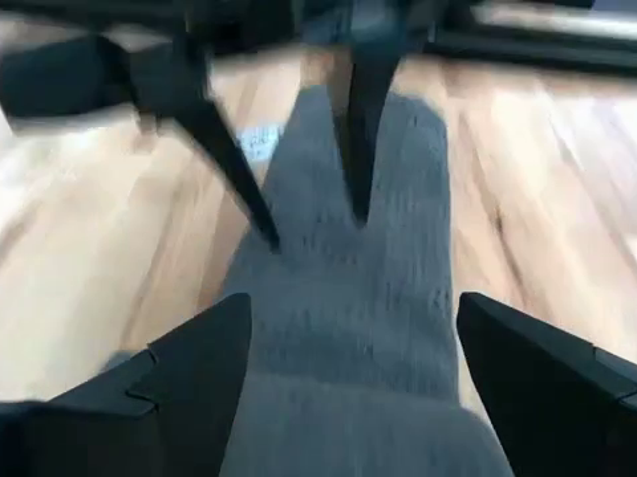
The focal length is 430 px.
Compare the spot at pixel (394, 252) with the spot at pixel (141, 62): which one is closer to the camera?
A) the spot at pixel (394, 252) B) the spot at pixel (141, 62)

B) the spot at pixel (141, 62)

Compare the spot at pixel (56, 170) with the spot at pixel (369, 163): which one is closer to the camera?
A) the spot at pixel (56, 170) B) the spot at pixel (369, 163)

B) the spot at pixel (369, 163)

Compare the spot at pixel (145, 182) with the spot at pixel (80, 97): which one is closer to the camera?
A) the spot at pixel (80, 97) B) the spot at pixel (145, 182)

A) the spot at pixel (80, 97)

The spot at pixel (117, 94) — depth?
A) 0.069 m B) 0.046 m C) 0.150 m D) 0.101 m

C) 0.150 m

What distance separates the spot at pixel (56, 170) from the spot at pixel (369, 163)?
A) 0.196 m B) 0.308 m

A) 0.196 m

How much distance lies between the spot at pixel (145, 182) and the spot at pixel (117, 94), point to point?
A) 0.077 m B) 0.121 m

B) 0.121 m

